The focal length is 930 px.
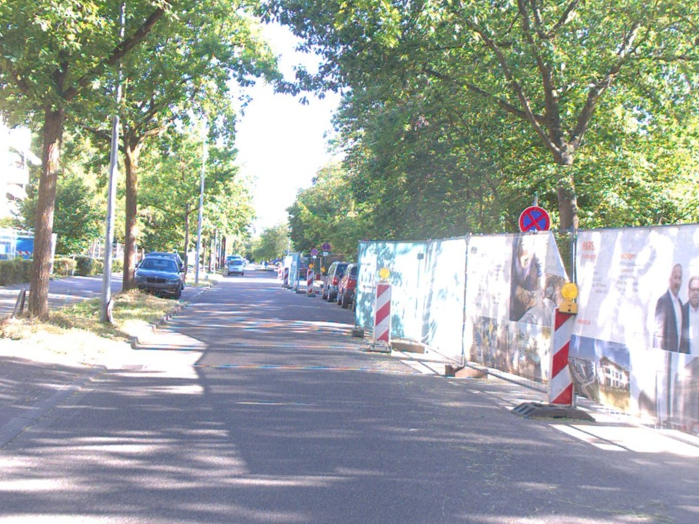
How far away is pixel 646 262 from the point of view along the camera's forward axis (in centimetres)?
888

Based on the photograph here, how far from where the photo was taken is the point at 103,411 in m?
9.29

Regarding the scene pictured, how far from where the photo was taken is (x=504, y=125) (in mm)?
29962

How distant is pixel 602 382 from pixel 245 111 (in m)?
18.2

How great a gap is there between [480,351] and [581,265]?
3283 millimetres

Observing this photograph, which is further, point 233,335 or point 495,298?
point 233,335

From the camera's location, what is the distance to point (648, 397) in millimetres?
8735

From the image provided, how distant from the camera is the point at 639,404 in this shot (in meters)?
8.90

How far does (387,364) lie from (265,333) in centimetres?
572

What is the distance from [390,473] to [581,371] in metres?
3.97

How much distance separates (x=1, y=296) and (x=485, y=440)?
21.2m

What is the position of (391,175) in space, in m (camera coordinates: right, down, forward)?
(1.54, -3.06, 34.58)

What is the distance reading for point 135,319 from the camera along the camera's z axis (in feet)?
68.3

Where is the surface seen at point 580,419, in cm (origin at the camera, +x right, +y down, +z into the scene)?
(247, 161, 1005)

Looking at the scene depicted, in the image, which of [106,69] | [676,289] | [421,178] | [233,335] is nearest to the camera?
[676,289]

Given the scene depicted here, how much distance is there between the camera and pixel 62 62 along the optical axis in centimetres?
1584

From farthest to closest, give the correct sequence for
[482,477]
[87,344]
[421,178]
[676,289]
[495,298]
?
1. [421,178]
2. [87,344]
3. [495,298]
4. [676,289]
5. [482,477]

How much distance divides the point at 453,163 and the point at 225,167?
21.7 meters

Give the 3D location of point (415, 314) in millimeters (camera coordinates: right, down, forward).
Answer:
(1252, 945, 17663)

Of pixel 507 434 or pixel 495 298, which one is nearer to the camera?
pixel 507 434

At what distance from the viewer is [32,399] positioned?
9631 mm

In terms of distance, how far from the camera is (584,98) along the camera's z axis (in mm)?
24845
